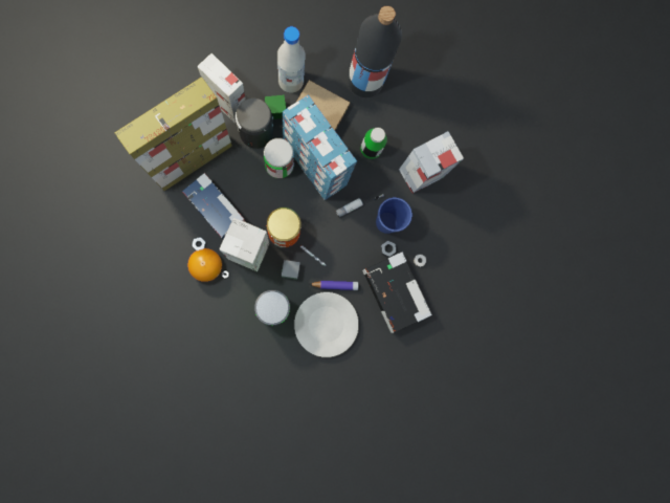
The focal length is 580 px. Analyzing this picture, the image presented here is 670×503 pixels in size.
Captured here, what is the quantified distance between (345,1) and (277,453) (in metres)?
1.09

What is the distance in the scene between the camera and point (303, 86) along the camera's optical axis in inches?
55.26

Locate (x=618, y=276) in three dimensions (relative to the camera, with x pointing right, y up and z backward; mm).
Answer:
(690, -60, -1411)

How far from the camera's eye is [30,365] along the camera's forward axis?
1.27m

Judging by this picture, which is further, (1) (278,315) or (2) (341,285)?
(2) (341,285)

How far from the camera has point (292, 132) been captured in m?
1.22

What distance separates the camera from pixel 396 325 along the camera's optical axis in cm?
131.2

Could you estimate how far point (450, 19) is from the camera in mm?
1457

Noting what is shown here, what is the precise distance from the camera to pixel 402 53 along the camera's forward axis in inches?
56.48

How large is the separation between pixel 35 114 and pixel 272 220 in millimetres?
622

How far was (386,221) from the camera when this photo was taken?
54.16 inches

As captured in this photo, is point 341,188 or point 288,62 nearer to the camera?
point 288,62

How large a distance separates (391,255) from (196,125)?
0.53 m

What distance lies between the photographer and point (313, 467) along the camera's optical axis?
129.8 centimetres

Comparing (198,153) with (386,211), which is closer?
(198,153)

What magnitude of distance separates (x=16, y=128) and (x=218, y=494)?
94.9 cm

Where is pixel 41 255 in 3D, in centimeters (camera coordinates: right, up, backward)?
(-66.2, -0.8, -130.5)

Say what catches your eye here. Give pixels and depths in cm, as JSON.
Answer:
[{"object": "box", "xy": [317, 147], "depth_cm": 117.1}, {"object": "marker", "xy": [336, 285], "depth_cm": 133.3}, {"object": "block", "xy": [275, 105], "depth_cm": 134.8}]
